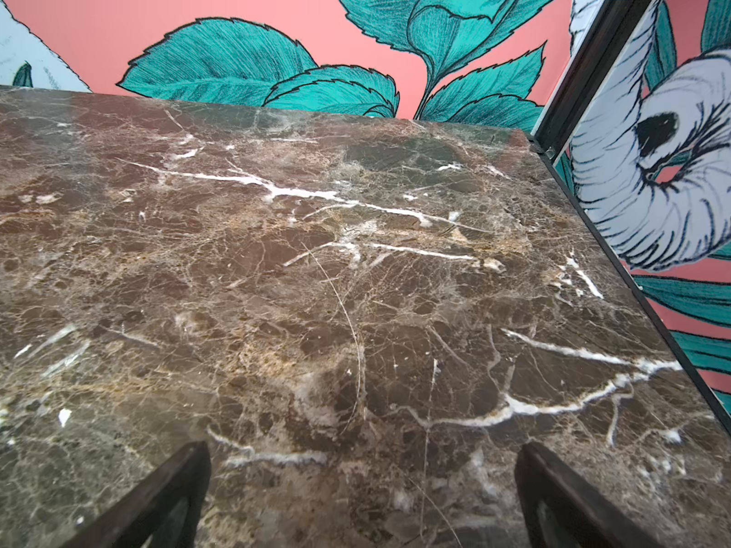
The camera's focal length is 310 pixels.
Please report the distance between the lens and the surface at 30,453. Give it in millimeters. Roughly is fine. Just the number. 136
Could you estimate how much farther the surface at 548,361 is from the camera than the surface at 456,496 in millimeters? Roughly is fine. Just the number. 51
Please tell me the depth of the surface at 381,68 as seen from the camera. Give it in millimeters. Roughly is fine. Just the number. 377
what is distance of the surface at 12,370 to the camera
Give it in millimeters. Roughly is fine. Just the number. 158
Give me the depth of the surface at 227,37. Give it in millimeters. Roughly is fine. Just the number. 349
Find the distance between the surface at 556,356 and the camera. Give it in millimeters. Roughly is fine. Just the number. 199
Estimate the true distance between the surface at 381,68 and the surface at 30,453. Give it in millimeters. Roughly is fine. Just the number. 428
